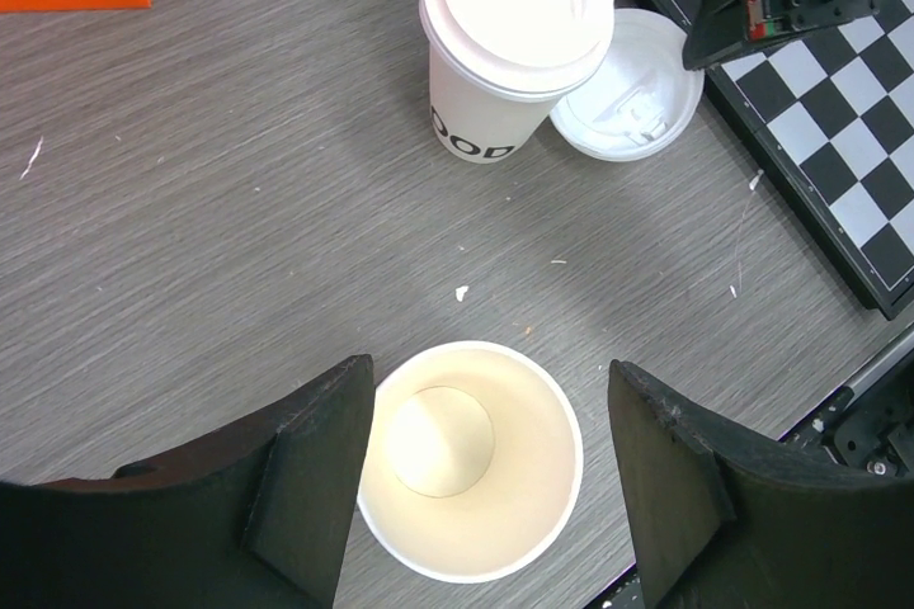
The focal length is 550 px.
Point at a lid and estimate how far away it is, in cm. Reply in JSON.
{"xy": [523, 45], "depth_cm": 23.3}
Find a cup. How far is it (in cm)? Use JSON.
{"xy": [474, 459], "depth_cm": 29.9}
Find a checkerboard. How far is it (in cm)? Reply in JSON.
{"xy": [885, 108], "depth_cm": 39.9}
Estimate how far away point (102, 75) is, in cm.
30.6
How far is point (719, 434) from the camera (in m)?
0.093
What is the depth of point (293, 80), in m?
0.330
